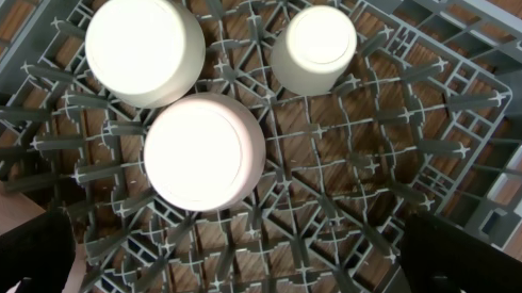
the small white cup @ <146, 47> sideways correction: 85 mm to the left
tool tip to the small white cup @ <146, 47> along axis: 238 mm
